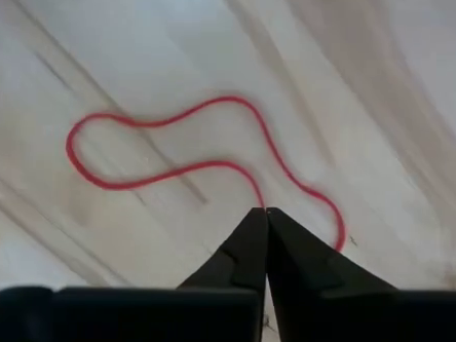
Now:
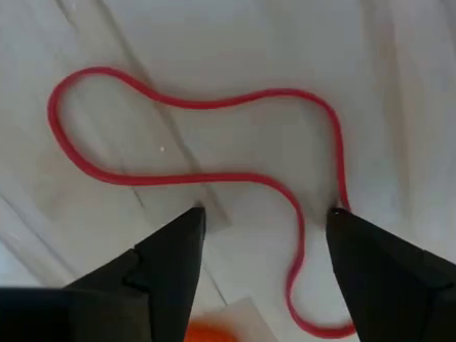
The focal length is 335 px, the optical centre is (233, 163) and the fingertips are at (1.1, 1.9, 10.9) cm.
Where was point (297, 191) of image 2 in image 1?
[246, 165]
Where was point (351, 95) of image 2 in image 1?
[260, 91]
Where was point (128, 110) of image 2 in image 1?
[118, 138]
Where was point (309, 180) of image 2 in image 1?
[252, 154]
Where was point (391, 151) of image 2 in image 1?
[302, 121]
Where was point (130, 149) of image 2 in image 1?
[125, 164]
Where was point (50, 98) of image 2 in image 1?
[66, 143]
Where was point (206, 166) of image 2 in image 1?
[179, 163]
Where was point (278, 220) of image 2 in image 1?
[239, 189]
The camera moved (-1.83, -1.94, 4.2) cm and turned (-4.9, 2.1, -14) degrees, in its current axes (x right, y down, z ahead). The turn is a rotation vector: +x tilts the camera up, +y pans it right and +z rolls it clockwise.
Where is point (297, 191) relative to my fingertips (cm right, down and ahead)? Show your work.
In image 1: (246, 165)
Lens distortion: small
Without the rotation = (246, 165) rotated by (4.9, -2.1, 14) degrees = (236, 138)
Parallax in x = 236 - 297 = -61 px
Pixels from centre = 236 - 233 = 3 px
Depth = (focal length × move right - pixels from centre × move ahead) / parallax = (335 × (-1.83) - 3 × 4.2) / (-61) = (-613.05 - 12.6) / (-61) = -625.65 / (-61) = 10.3 cm
Right of the camera = (x - centre x) × depth / focal length = (297 - 233) × 10.3 / 335 = 2.0 cm
Down from the camera = (y - centre y) × depth / focal length = (191 - 163) × 10.3 / 335 = 0.9 cm
From the fingertips = (right, down, depth) - fingertips = (2.0, 0.9, 10.3) - (1.1, 1.9, 10.9) = (0.9, -1.0, -0.6) cm
Would closing now pinch that exact spot? maybe
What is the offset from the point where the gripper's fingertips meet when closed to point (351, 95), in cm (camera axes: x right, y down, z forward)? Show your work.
In image 1: (260, 91)
Lens distortion: small
Without the rotation = (260, 91) rotated by (4.9, -2.1, 14) degrees = (269, 68)
Parallax in x = 269 - 351 = -82 px
Pixels from centre = 269 - 233 = 36 px
Depth = (focal length × move right - pixels from centre × move ahead) / parallax = (335 × (-1.83) - 36 × 4.2) / (-82) = (-613.05 - 151.2) / (-82) = -764.25 / (-82) = 9.3 cm
Right of the camera = (x - centre x) × depth / focal length = (351 - 233) × 9.3 / 335 = 3.3 cm
Down from the camera = (y - centre y) × depth / focal length = (95 - 163) × 9.3 / 335 = -1.9 cm
From the fingertips = (right, down, depth) - fingertips = (3.3, -1.9, 9.3) - (1.1, 1.9, 10.9) = (2.2, -3.8, -1.6) cm
Would closing now pinch that exact spot? no
